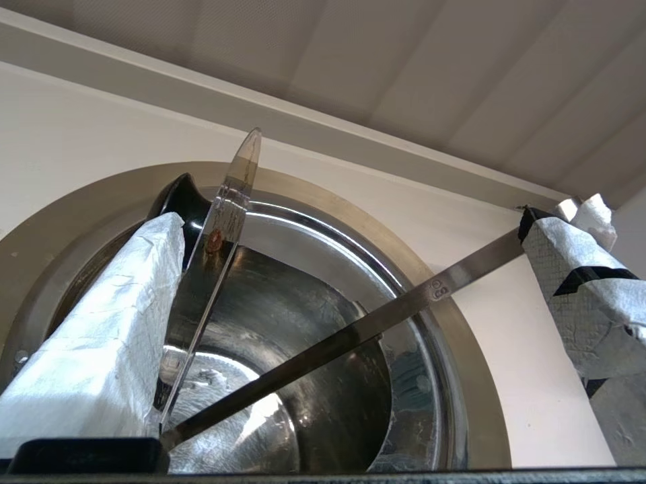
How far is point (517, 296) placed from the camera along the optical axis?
369 mm

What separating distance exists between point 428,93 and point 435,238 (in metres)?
0.116

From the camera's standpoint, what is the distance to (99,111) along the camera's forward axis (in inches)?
11.03

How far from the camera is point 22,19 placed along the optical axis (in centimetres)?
25.2

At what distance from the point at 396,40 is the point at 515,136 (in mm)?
151

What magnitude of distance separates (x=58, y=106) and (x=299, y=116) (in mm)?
157

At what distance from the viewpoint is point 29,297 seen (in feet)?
0.594

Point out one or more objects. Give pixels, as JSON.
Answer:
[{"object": "long ladle handle", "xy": [401, 308]}, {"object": "stainless lid", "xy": [311, 309]}]

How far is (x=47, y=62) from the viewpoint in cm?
26.7

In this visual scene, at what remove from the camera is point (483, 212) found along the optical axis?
0.411 metres

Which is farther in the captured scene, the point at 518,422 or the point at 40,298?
the point at 518,422

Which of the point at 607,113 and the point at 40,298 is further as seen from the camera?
the point at 607,113

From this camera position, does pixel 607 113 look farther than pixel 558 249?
Yes

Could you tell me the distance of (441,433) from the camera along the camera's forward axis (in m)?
0.250

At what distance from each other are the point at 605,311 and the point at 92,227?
0.210 metres

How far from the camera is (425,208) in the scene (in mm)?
375

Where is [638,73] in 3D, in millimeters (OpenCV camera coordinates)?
(246, -131, 334)

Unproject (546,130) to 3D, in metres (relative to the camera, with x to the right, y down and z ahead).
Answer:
(0.195, -0.098, 0.377)
